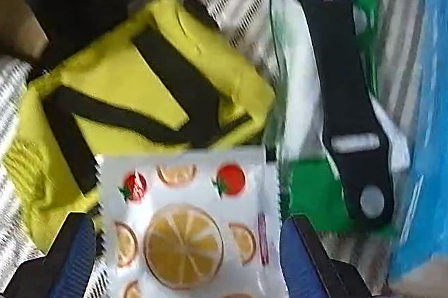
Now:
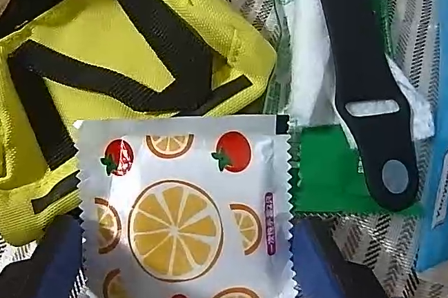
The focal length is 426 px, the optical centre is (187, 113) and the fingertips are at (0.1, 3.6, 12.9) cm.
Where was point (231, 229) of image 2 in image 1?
[230, 245]
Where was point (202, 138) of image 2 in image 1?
[204, 169]
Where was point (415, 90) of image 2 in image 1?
[395, 127]
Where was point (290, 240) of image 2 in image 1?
[280, 253]
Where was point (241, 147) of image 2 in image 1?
[237, 177]
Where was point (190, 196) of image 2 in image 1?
[195, 218]
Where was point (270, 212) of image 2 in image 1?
[263, 230]
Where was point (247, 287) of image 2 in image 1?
[245, 293]
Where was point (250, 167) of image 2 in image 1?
[245, 193]
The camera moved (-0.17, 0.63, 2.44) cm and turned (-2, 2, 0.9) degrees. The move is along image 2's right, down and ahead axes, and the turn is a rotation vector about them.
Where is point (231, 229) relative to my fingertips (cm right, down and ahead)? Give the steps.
In image 1: (230, 245)
Lens distortion: small
With the camera's turn undone = (230, 245) rotated by (2, -2, -0.9) degrees = (217, 228)
Shift in x = 217 - 231 = -14 px
Pixels from centre = 217 - 187 = 30 px
Depth = (focal length × move right - pixels from centre × move ahead) / shift = (426 × (-0.17) - 30 × 2.44) / (-14) = (-72.42 - 73.2) / (-14) = -145.62 / (-14) = 10.4 cm
Right of the camera = (x - centre x) × depth / focal length = (231 - 187) × 10.4 / 426 = 1.1 cm
Down from the camera = (y - centre y) × depth / focal length = (229 - 113) × 10.4 / 426 = 2.8 cm
From the fingertips = (right, down, depth) - fingertips = (1.1, 2.8, 10.4) - (0.1, 3.6, 12.9) = (1.0, -0.8, -2.5) cm
Is that point where the fingertips would close? maybe
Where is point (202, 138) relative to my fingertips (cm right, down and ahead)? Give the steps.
In image 1: (204, 169)
Lens distortion: small
With the camera's turn undone = (204, 169) rotated by (2, -2, -0.9) degrees = (190, 154)
Shift in y = 154 - 138 = 16 px
Pixels from centre = 154 - 113 = 41 px
Depth = (focal length × move down - pixels from centre × move ahead) / shift = (426 × 0.63 - 41 × 2.44) / 16 = (268.38 - 100.04) / 16 = 168.34 / 16 = 10.5 cm
Right of the camera = (x - centre x) × depth / focal length = (202 - 187) × 10.5 / 426 = 0.4 cm
Down from the camera = (y - centre y) × depth / focal length = (138 - 113) × 10.5 / 426 = 0.6 cm
From the fingertips = (right, down, depth) - fingertips = (0.4, 0.6, 10.5) - (0.1, 3.6, 12.9) = (0.3, -3.0, -2.4) cm
Is that point where the fingertips would close? no
